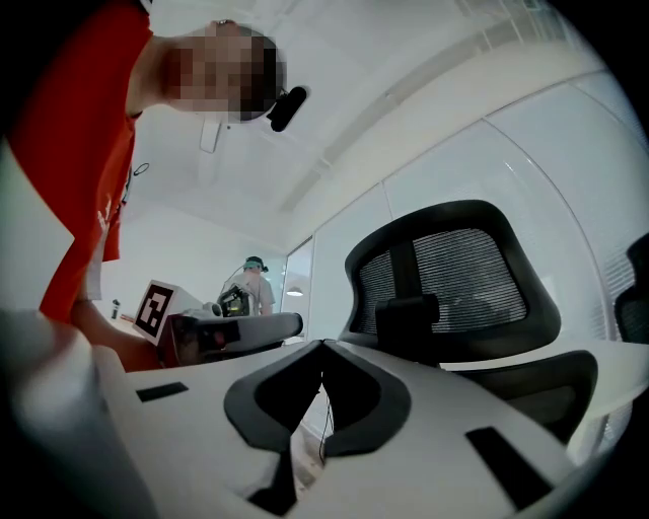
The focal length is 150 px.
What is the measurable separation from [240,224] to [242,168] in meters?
1.013

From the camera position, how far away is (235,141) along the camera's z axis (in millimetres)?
1827

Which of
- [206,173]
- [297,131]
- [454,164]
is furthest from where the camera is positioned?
[206,173]

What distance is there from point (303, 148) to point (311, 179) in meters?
0.585

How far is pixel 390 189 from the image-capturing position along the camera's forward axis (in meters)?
1.276

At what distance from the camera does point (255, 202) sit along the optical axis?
9.344 ft

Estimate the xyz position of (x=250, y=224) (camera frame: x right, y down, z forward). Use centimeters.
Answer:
(-139.0, -70.3, 273.9)

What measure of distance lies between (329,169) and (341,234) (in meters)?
1.378

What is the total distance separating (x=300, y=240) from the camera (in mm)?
2496

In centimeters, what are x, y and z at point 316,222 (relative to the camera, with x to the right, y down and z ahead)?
(-9.8, -57.0, 221.8)

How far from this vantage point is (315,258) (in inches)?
77.65

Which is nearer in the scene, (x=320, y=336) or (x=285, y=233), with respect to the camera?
(x=320, y=336)

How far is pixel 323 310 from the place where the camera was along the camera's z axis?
4.936 ft

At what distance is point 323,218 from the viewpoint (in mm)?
2079

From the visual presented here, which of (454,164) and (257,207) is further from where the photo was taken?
(257,207)

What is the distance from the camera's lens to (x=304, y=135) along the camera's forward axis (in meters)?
1.864

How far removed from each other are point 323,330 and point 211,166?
3.185 meters

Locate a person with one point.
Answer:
(258, 288)
